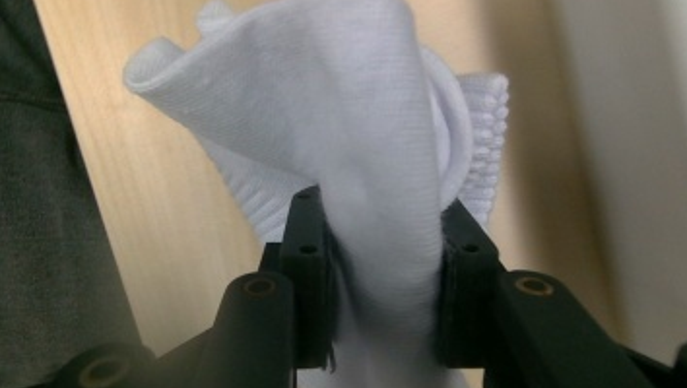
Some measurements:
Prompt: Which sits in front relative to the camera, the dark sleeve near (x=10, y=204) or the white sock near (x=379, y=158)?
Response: the white sock

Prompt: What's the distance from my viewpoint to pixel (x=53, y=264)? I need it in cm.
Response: 26.0 cm

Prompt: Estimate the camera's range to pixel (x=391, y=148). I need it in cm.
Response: 8.3 cm

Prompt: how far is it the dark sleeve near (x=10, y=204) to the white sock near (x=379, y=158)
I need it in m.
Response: 0.278 m

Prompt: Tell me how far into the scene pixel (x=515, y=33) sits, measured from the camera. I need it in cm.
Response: 17.3 cm

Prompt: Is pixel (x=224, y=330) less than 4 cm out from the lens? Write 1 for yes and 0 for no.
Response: 0

